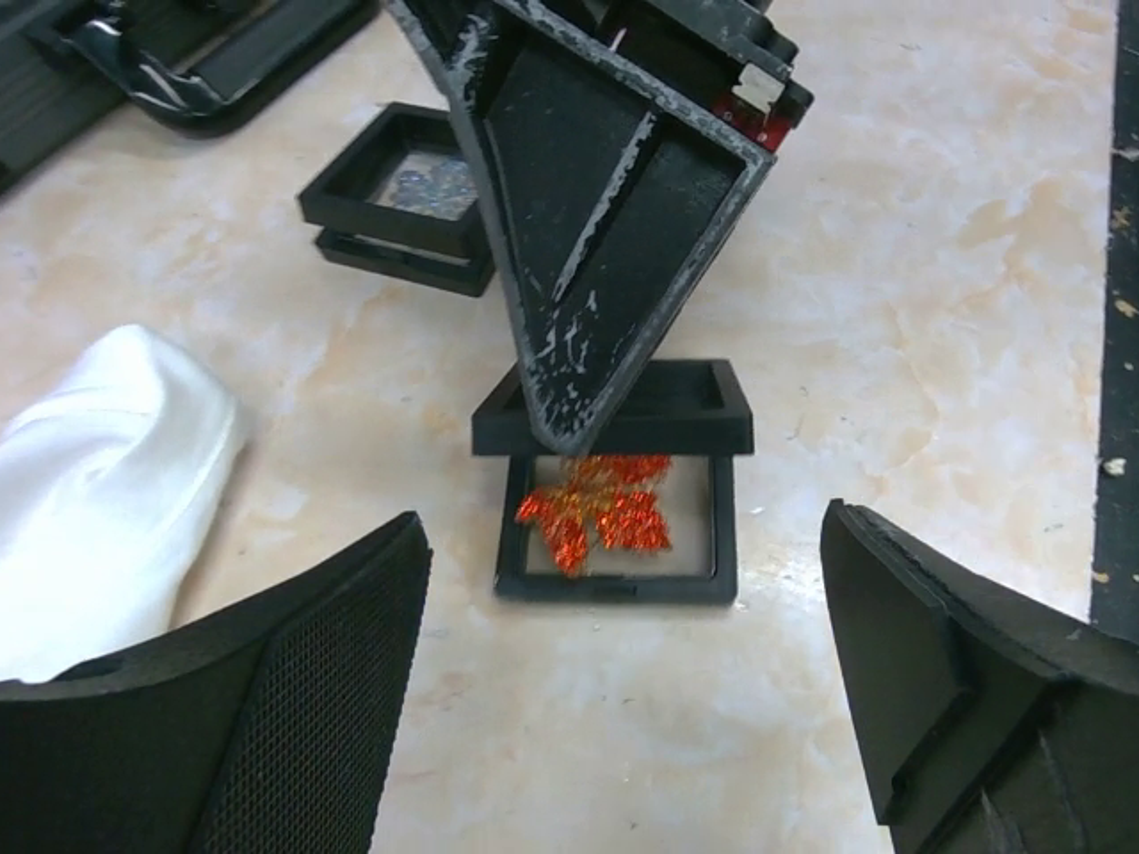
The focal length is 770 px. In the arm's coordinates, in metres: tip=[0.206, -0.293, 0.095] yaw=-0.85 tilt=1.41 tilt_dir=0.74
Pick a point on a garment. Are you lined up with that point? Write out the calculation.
Garment: pixel (36, 538)
Where the gripper would land, going straight down: (659, 643)
Error right in the image ≈ -0.168 m
Error up in the image ≈ 0.020 m
Image right, in the arm's axes = (cos(yaw), sin(yaw)) = (cos(-0.85), sin(-0.85)) = (0.660, -0.751)
Image up, in the arm's axes = (-sin(yaw), cos(yaw)) = (0.751, 0.660)
Move = error right × image right + error up × image up = -0.168 × (0.660, -0.751) + 0.020 × (0.751, 0.660) = (-0.096, 0.139) m
New position = tip + move = (0.206, -0.293) + (-0.096, 0.139) = (0.110, -0.154) m
Distance to move = √((-0.096)² + 0.139²) = 0.169 m
Lined up (within 0.02 m)? 0.169 ≥ 0.02, so no
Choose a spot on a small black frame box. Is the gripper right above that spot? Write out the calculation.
Small black frame box: pixel (686, 413)
Where the gripper would land, going straight down: (659, 643)
Error right in the image ≈ 0.011 m
Error up in the image ≈ 0.040 m
Image right, in the arm's axes = (cos(yaw), sin(yaw)) = (cos(-0.85), sin(-0.85)) = (0.660, -0.751)
Image up, in the arm's axes = (-sin(yaw), cos(yaw)) = (0.751, 0.660)
Move = error right × image right + error up × image up = 0.011 × (0.660, -0.751) + 0.040 × (0.751, 0.660) = (0.037, 0.018) m
New position = tip + move = (0.206, -0.293) + (0.037, 0.018) = (0.243, -0.275) m
Distance to move = √(0.037² + 0.018²) = 0.041 m
Lined up (within 0.02 m)? 0.041 ≥ 0.02, so no
